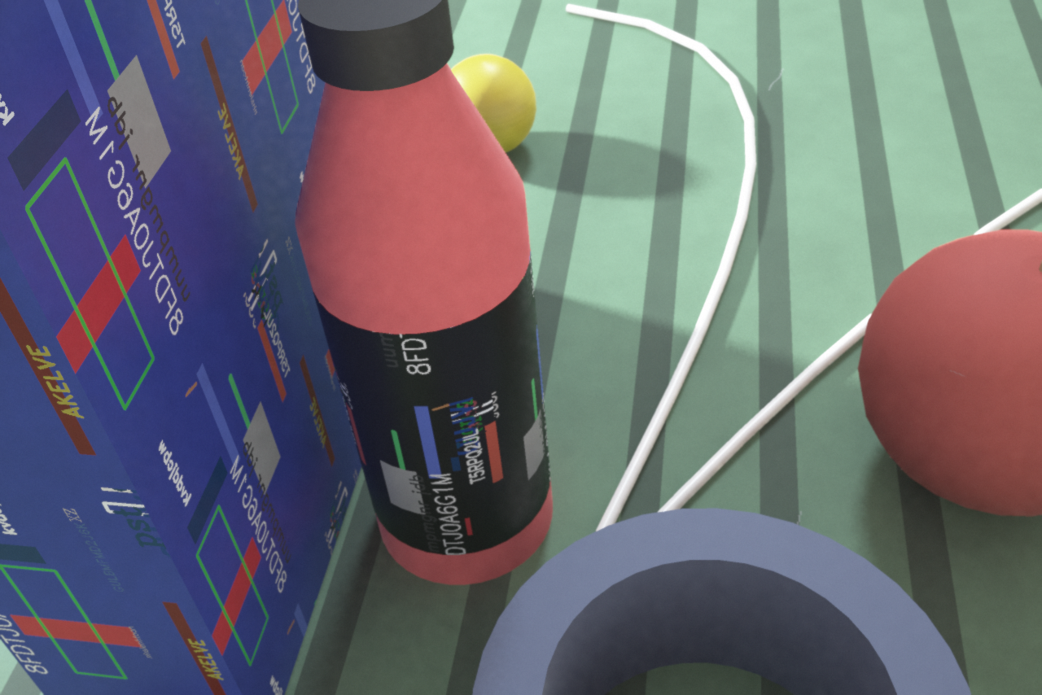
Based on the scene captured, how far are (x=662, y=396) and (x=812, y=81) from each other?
0.703 feet

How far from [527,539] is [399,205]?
124 mm

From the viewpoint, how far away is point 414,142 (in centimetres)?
22.0

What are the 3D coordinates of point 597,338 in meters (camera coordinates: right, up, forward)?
(0.028, 0.003, 0.382)

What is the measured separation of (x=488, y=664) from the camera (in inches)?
9.41

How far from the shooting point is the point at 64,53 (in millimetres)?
176

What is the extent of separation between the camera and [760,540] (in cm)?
25.7

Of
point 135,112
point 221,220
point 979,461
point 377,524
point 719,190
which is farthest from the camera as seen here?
point 719,190

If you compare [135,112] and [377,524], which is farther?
[377,524]

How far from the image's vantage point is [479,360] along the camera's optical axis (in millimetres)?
253

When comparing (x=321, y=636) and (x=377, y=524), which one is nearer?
(x=321, y=636)

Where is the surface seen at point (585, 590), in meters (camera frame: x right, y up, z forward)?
(0.015, -0.057, 0.251)

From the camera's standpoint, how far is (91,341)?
0.188 m

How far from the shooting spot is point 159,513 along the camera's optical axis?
0.708 ft

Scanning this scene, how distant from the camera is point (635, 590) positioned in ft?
0.848

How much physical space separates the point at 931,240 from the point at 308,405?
0.818 feet

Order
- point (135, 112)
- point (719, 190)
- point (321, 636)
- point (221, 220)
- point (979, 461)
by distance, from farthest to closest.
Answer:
point (719, 190) → point (321, 636) → point (979, 461) → point (221, 220) → point (135, 112)

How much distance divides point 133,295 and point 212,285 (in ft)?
0.108

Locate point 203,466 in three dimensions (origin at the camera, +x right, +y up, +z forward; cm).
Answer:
(-7.0, -2.6, 23.4)

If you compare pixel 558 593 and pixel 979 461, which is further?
pixel 979 461

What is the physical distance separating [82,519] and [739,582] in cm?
15.0

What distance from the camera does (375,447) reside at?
27.7 cm

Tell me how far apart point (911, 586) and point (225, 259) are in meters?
0.206
